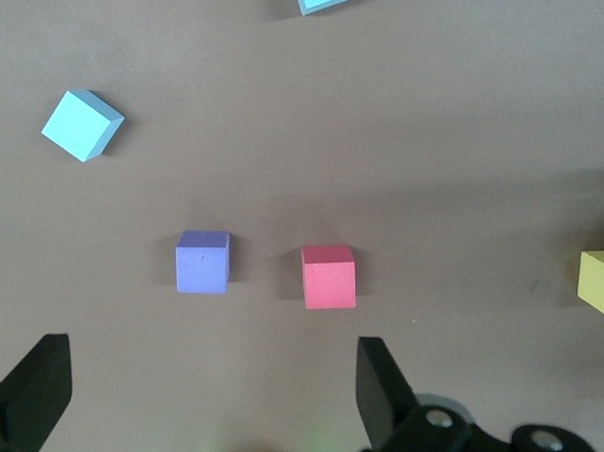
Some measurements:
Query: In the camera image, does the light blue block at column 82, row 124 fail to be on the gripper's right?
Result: yes
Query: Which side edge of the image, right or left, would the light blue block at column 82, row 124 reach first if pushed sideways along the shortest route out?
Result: left
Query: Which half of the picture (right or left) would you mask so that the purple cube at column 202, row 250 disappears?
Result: left
